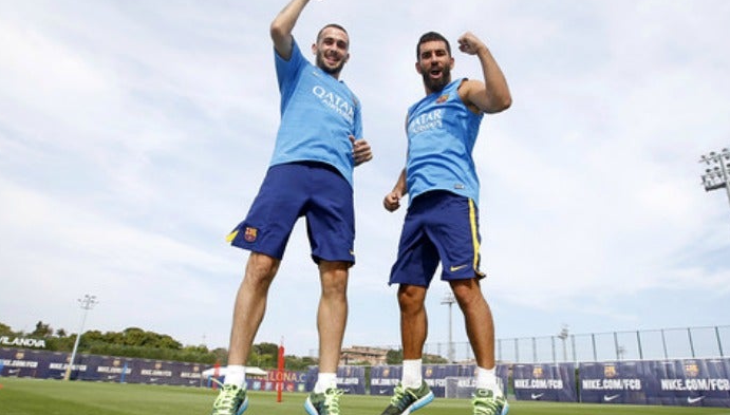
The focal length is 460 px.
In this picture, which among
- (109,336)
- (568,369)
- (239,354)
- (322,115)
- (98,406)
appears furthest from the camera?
(109,336)

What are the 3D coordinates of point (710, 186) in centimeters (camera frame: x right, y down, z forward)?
(1807, -111, 2401)

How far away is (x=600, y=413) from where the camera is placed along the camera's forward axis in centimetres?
924

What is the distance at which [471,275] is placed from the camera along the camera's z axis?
101 inches

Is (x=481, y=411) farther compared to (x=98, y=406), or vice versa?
(x=98, y=406)

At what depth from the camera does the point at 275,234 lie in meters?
2.40

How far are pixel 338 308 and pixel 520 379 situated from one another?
24.9 m

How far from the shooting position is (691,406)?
18.4 metres

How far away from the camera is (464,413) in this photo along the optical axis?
7042mm

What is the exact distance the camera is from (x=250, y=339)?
7.61 feet

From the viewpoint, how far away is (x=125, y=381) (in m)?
31.8

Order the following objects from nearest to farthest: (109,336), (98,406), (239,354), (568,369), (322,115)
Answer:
(239,354) < (322,115) < (98,406) < (568,369) < (109,336)

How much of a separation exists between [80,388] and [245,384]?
454 inches

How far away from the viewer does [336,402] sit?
226 centimetres

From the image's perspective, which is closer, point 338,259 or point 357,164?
point 338,259

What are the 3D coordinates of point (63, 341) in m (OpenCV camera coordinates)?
(-24.81, 11.04, 37.73)

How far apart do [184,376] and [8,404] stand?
3471cm

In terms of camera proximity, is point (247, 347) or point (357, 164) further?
point (357, 164)

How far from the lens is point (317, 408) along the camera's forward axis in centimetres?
224

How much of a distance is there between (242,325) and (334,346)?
507mm

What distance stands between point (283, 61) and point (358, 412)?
17.4ft

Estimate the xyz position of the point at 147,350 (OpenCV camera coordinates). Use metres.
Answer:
(-17.25, 11.29, 36.30)

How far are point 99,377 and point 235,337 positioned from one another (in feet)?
117
